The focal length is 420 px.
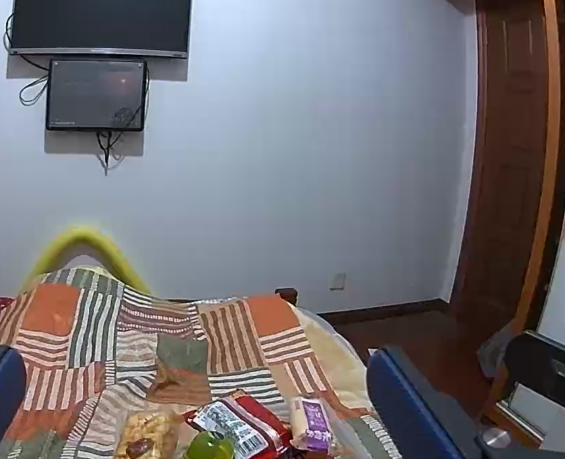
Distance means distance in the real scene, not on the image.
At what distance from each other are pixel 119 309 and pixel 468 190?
2.159m

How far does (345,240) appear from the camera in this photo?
2.155 metres

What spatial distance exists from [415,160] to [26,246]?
2.012 meters

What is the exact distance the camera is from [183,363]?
768 mm

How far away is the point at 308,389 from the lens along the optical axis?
740 millimetres

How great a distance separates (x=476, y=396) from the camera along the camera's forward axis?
1623 mm

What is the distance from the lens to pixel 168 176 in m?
1.700

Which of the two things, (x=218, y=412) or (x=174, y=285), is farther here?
(x=174, y=285)

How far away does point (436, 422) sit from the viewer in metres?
0.086

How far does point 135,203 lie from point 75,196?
0.259m

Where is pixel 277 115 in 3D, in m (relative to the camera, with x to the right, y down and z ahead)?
(-0.013, -0.515, 1.838)

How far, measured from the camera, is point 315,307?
2189 mm

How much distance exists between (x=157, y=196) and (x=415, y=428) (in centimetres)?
171.6

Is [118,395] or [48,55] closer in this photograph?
[118,395]

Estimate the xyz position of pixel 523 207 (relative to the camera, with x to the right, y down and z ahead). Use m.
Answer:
(1.314, -0.113, 1.971)

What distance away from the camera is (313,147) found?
1.949 metres

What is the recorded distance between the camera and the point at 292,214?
6.520ft

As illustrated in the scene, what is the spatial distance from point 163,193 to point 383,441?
1.441 meters

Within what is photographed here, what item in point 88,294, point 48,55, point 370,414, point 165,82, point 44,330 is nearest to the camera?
point 370,414

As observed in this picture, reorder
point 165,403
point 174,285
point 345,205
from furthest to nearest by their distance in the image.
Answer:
point 345,205 → point 174,285 → point 165,403

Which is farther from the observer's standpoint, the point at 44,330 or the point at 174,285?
the point at 174,285

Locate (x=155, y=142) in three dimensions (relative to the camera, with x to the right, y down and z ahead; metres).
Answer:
(-0.519, -0.366, 1.646)

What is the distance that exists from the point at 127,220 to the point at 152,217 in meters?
0.109
